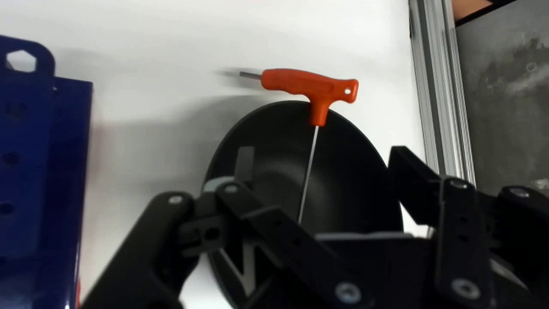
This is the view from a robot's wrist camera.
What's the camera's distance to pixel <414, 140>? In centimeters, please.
37.4 cm
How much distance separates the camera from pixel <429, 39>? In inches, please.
15.9 in
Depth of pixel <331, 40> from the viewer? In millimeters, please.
328 mm
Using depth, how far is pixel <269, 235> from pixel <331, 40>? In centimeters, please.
29.0 cm
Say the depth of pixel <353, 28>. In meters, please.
0.346 m
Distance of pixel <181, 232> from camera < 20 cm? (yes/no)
yes
